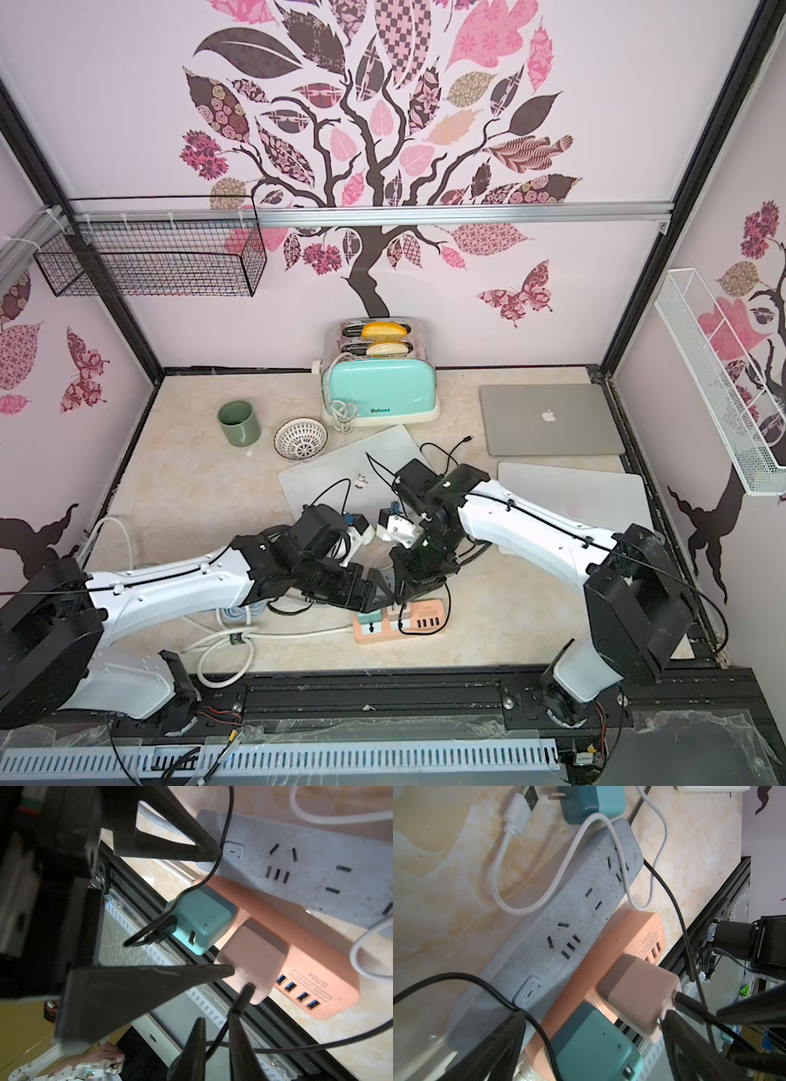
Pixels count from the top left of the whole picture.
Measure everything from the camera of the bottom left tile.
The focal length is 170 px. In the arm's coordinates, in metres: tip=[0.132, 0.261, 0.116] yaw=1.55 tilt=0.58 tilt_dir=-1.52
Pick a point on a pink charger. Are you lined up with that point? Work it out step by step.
Pink charger: at (254, 951)
Where the gripper would land: (231, 1007)
Error right in the image ≈ 0.000 m
Error up in the image ≈ 0.021 m
Image right, in the arm's axes = (cos(yaw), sin(yaw)) = (cos(1.55), sin(1.55)) = (0.021, 1.000)
Image up, in the arm's axes = (-sin(yaw), cos(yaw)) = (-1.000, 0.021)
Move = error right × image right + error up × image up = 0.000 × (0.021, 1.000) + 0.021 × (-1.000, 0.021) = (-0.021, 0.000) m
Goal = tip + move = (0.132, 0.261) + (-0.021, 0.000) = (0.111, 0.261) m
Length of the move = √((-0.021)² + 0.000²) = 0.021 m
Lined up (within 0.02 m)? 0.021 ≥ 0.02, so no
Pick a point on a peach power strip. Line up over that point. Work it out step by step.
Peach power strip: at (328, 978)
Where the gripper would land: (231, 1007)
Error right in the image ≈ 0.049 m
Error up in the image ≈ -0.003 m
Image right, in the arm's axes = (cos(yaw), sin(yaw)) = (cos(1.55), sin(1.55)) = (0.021, 1.000)
Image up, in the arm's axes = (-sin(yaw), cos(yaw)) = (-1.000, 0.021)
Move = error right × image right + error up × image up = 0.049 × (0.021, 1.000) + (-0.003) × (-1.000, 0.021) = (0.004, 0.049) m
Goal = tip + move = (0.132, 0.261) + (0.004, 0.049) = (0.136, 0.310) m
Length of the move = √(0.004² + 0.049²) = 0.049 m
Lined up already (within 0.02 m)? 0.049 ≥ 0.02, so no
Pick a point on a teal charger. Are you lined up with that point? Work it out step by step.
Teal charger: at (204, 917)
Where the gripper would land: (231, 1007)
Error right in the image ≈ -0.038 m
Error up in the image ≈ 0.038 m
Image right, in the arm's axes = (cos(yaw), sin(yaw)) = (cos(1.55), sin(1.55)) = (0.021, 1.000)
Image up, in the arm's axes = (-sin(yaw), cos(yaw)) = (-1.000, 0.021)
Move = error right × image right + error up × image up = -0.038 × (0.021, 1.000) + 0.038 × (-1.000, 0.021) = (-0.039, -0.037) m
Goal = tip + move = (0.132, 0.261) + (-0.039, -0.037) = (0.093, 0.224) m
Length of the move = √((-0.039)² + (-0.037)²) = 0.054 m
Lined up (within 0.02 m)? 0.054 ≥ 0.02, so no
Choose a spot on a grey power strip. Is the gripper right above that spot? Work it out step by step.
Grey power strip: at (347, 869)
Where the gripper would land: (231, 1007)
Error right in the image ≈ 0.039 m
Error up in the image ≈ 0.071 m
Image right, in the arm's axes = (cos(yaw), sin(yaw)) = (cos(1.55), sin(1.55)) = (0.021, 1.000)
Image up, in the arm's axes = (-sin(yaw), cos(yaw)) = (-1.000, 0.021)
Move = error right × image right + error up × image up = 0.039 × (0.021, 1.000) + 0.071 × (-1.000, 0.021) = (-0.070, 0.040) m
Goal = tip + move = (0.132, 0.261) + (-0.070, 0.040) = (0.062, 0.301) m
Length of the move = √((-0.070)² + 0.040²) = 0.081 m
Lined up (within 0.02 m)? 0.081 ≥ 0.02, so no
